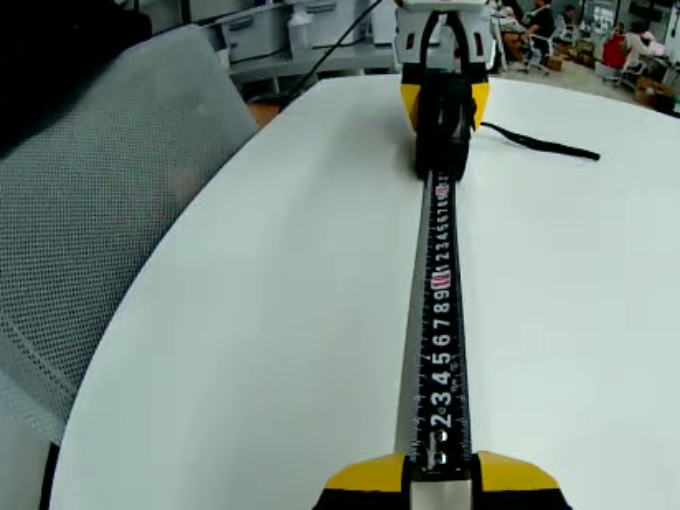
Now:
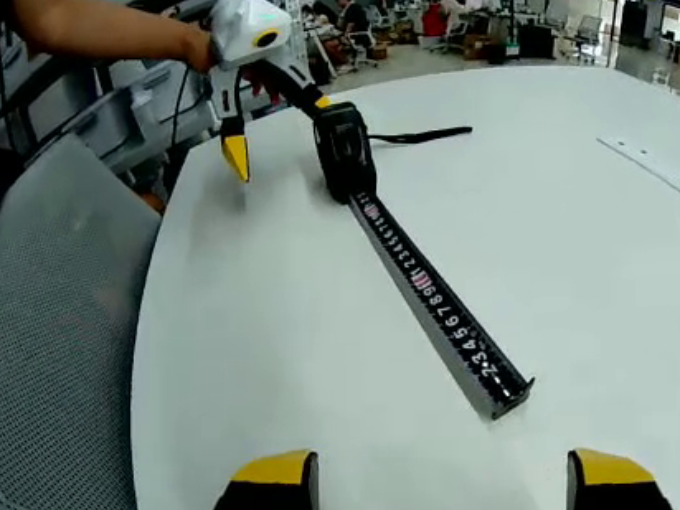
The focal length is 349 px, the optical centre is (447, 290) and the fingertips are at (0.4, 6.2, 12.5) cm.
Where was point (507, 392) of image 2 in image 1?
[444, 457]
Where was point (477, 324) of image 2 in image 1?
[463, 358]
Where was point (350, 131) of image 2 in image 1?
[450, 101]
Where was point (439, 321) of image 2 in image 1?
[427, 333]
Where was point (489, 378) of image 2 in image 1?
[433, 430]
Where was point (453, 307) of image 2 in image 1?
[452, 325]
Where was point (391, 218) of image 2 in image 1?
[454, 205]
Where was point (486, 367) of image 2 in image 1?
[440, 414]
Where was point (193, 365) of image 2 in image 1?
[200, 272]
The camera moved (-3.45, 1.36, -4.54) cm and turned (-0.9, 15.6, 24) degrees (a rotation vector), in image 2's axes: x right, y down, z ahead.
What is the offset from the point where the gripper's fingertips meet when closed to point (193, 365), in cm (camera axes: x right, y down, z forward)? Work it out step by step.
Same point in image 1: (200, 272)
Lens distortion: large, but it mostly cancels out here
Without the rotation = (200, 272) rotated by (0.9, -15.6, -24) degrees = (40, 415)
Parallax in x = 40 - 193 = -153 px
Pixels from centre = 40 - 447 = -407 px
Depth = (focal length · move right - pixels from centre · move ahead) / parallax = (349 · (-3.45) - (-407) · (-4.54)) / (-153) = (-1204.05 - 1847.78) / (-153) = -3051.83 / (-153) = 19.9 cm
Right of the camera ≈ -18.2 cm
Down from the camera ≈ 5.4 cm
Offset = (right, down, depth) - fingertips = (-18.2, 5.4, 19.9) - (0.4, 6.2, 12.5) = (-18.6, -0.8, 7.4) cm
Between the fingers? no
